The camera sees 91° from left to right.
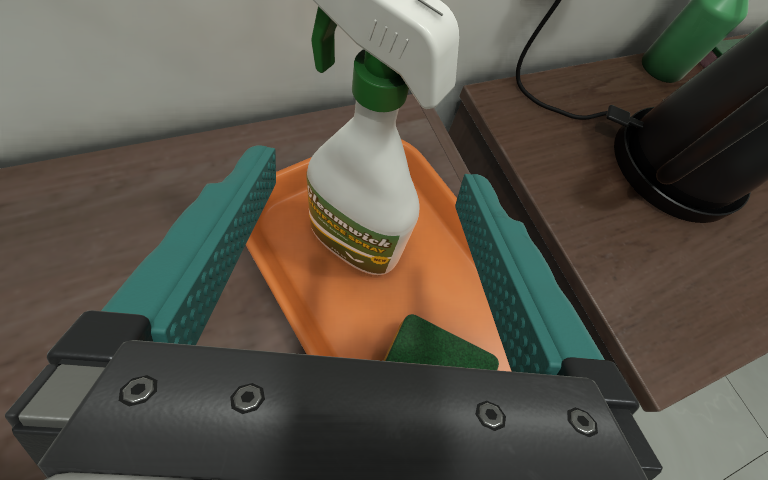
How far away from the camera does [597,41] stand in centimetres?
58.8

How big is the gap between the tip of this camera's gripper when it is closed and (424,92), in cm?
5.9

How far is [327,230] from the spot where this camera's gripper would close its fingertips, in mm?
197

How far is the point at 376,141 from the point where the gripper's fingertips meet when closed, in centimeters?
8.6

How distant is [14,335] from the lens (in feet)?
1.078

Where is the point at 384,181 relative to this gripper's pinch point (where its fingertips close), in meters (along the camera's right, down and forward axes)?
(0.007, -0.014, 0.100)

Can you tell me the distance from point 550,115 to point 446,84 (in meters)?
0.418

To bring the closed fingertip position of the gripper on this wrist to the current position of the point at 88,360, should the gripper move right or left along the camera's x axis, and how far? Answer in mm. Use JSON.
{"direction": "left", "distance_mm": 45}

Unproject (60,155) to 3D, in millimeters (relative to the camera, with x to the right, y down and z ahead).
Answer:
(-359, -94, 418)

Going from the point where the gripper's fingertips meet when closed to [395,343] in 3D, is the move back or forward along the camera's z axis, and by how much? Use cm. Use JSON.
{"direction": "forward", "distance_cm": 17.1}

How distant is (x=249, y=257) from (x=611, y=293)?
40.2 centimetres

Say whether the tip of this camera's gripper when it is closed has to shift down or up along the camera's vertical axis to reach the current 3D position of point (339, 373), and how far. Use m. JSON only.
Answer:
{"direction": "down", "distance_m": 0.049}

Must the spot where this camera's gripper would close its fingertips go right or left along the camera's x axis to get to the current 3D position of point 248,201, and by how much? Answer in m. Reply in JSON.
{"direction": "left", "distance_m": 0.039}

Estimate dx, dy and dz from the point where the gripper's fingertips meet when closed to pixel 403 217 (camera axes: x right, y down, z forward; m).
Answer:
(0.021, 0.010, 0.128)

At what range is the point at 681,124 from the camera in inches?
17.40

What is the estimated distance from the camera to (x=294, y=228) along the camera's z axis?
406mm

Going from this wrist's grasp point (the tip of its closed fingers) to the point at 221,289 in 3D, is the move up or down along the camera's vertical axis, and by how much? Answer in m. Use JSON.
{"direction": "down", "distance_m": 0.041}

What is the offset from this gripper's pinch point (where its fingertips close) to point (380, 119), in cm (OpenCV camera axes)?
(0.4, -4.5, 6.1)

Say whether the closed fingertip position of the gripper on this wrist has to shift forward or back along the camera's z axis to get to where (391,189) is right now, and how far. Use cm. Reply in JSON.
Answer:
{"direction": "forward", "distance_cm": 10.7}

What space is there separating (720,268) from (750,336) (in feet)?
0.273
